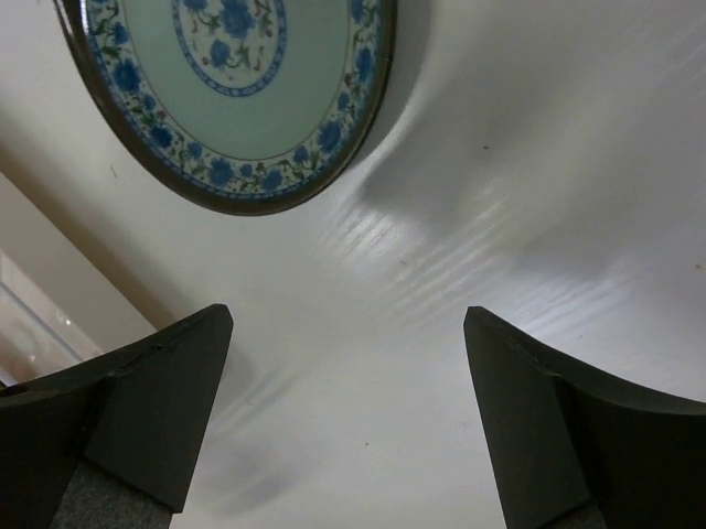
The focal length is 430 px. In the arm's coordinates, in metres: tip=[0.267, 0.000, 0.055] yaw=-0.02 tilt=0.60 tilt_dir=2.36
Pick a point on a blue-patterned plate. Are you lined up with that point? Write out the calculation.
Blue-patterned plate: pixel (237, 99)
Spot straight below the gripper: (394, 265)
Gap right in the image ≈ -0.069 m
Gap up in the image ≈ 0.064 m
Image right, in the arm's axes = (cos(yaw), sin(yaw)) = (cos(-0.02), sin(-0.02)) = (1.000, -0.020)
Image up, in the arm's axes = (-sin(yaw), cos(yaw)) = (0.020, 1.000)
Move = gap right * image right + gap up * image up = -0.069 * (1.000, -0.020) + 0.064 * (0.020, 1.000) = (-0.068, 0.065) m
Target = tip + move = (0.267, 0.000) + (-0.068, 0.065) = (0.199, 0.065) m
Length of the move = sqrt((-0.068)^2 + 0.065^2) = 0.094 m
Lined up (within 0.02 m)? 0.094 >= 0.02, so no
